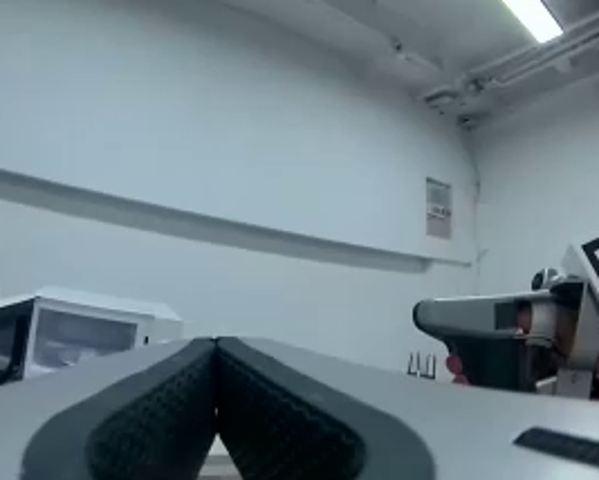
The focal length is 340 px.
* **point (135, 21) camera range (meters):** 1.7
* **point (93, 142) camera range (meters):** 1.6
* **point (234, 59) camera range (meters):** 2.1
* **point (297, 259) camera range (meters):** 2.5
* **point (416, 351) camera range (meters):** 3.2
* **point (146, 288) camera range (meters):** 1.9
